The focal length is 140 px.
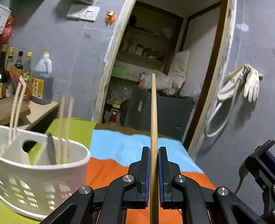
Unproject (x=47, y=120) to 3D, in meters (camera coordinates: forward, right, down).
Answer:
(0.672, -0.508, 0.044)

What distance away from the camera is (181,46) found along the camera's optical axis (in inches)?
71.05

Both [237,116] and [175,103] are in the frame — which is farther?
[175,103]

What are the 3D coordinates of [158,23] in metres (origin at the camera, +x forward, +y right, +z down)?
(1.835, 0.287, -1.360)

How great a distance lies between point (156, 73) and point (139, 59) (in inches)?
29.89

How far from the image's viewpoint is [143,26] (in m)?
1.823

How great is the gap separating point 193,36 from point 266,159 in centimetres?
184.0

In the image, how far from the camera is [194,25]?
1524 millimetres

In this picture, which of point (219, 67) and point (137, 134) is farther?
point (219, 67)

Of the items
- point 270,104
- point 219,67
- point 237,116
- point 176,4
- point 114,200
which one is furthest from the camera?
point 176,4

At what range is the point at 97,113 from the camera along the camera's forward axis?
762mm

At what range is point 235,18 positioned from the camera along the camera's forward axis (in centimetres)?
70.3

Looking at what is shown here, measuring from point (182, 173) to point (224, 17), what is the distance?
1.150 m

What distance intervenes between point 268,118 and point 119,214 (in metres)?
0.853

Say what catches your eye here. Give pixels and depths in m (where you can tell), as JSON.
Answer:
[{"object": "white perforated utensil basket", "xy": [37, 173]}, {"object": "single wooden chopstick", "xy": [154, 120], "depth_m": 0.139}, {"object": "open doorway", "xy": [174, 63], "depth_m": 1.721}]

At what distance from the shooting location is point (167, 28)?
184.7 centimetres

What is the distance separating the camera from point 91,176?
0.269 meters

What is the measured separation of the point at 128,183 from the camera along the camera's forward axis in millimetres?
74
